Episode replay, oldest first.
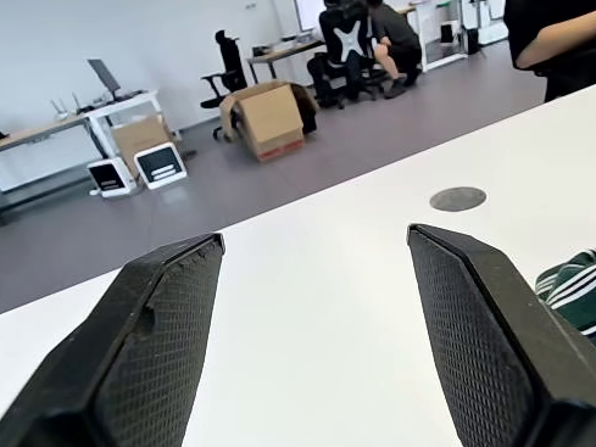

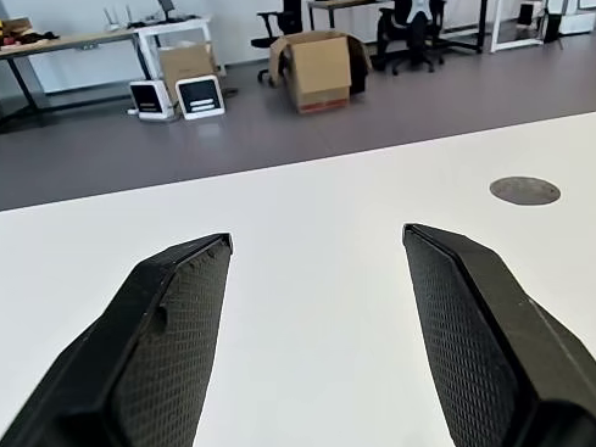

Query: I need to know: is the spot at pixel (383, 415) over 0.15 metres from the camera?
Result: yes
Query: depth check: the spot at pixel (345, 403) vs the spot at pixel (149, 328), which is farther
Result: The spot at pixel (345, 403) is further.
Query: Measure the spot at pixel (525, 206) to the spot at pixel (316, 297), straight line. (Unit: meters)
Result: 0.235 metres
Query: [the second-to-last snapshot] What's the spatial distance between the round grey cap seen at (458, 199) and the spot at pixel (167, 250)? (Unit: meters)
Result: Roughly 0.418 metres.
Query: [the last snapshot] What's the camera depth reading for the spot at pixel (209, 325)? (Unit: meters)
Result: I'd say 0.085 metres.
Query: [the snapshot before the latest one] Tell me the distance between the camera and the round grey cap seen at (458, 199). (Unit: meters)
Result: It's roughly 0.437 metres from the lens.
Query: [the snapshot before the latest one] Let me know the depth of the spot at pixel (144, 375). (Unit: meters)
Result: Roughly 0.061 metres.
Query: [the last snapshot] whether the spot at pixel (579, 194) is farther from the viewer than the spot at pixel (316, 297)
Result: yes
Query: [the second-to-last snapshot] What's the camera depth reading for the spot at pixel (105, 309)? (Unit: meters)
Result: About 0.062 metres.
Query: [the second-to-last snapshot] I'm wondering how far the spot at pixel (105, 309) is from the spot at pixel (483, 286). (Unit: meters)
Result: Around 0.065 metres.
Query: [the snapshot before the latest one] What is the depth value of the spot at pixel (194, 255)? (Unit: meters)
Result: It's roughly 0.087 metres from the lens.
